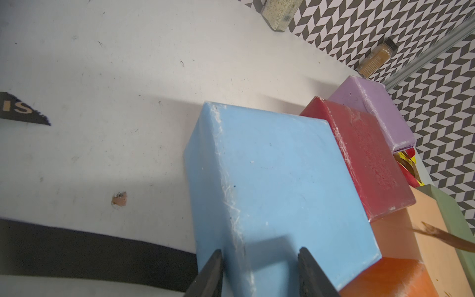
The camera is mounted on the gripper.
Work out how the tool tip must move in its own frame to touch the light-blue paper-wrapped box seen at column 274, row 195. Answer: The fingertips need to go 0.019 metres right, 0.014 metres up and 0.027 metres forward.
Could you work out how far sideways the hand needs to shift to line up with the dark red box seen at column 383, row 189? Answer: 0.159 metres right, more or less.
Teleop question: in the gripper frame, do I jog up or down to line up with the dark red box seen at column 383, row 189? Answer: For pointing at the dark red box seen at column 383, row 189, the required vertical shift in the gripper's frame is down.
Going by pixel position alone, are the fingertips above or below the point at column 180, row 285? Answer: The fingertips appear above the point at column 180, row 285 in the picture.
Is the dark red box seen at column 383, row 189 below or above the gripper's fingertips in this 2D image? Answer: The dark red box seen at column 383, row 189 appears above the gripper's fingertips in the 2D image.
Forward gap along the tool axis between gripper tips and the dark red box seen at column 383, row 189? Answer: Roughly 0.094 metres.
